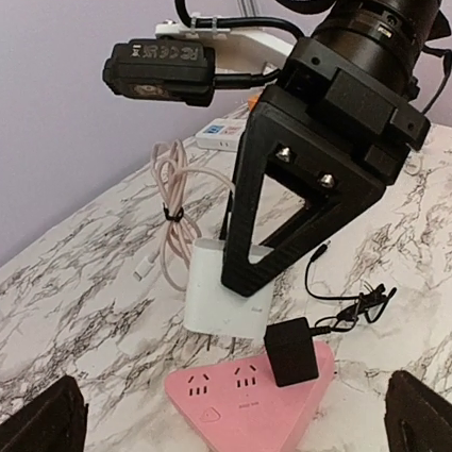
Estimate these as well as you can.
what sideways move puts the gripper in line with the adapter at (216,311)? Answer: 0.8cm left
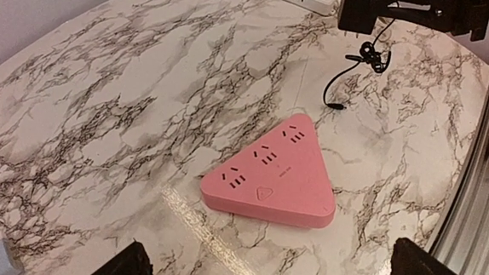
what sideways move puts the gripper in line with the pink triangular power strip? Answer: 0.5cm right
